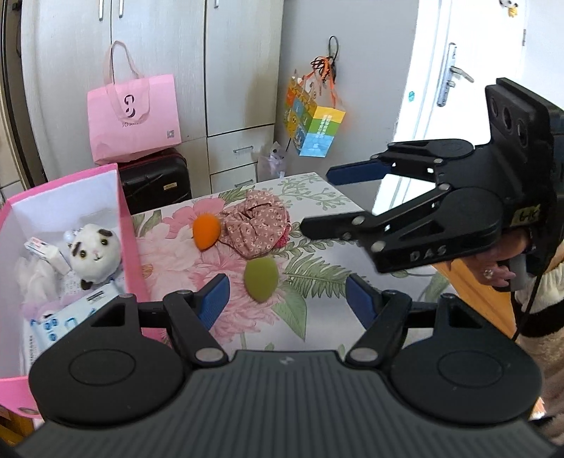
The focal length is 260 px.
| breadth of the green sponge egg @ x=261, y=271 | 4 cm |
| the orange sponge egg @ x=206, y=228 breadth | 4 cm |
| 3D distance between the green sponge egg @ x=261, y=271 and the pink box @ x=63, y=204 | 31 cm |
